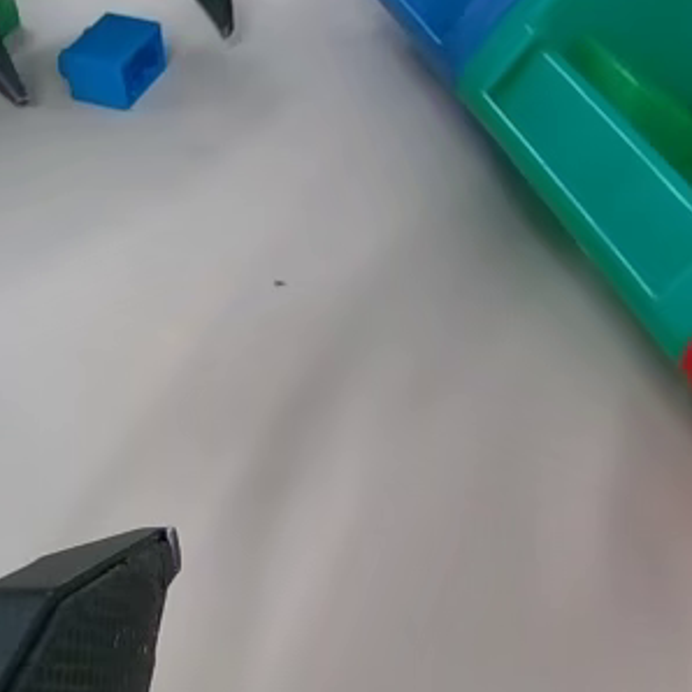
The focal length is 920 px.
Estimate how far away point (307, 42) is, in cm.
33.4
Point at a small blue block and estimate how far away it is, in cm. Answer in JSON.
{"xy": [110, 63], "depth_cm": 28.2}
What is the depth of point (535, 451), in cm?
22.1
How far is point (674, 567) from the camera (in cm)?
20.1
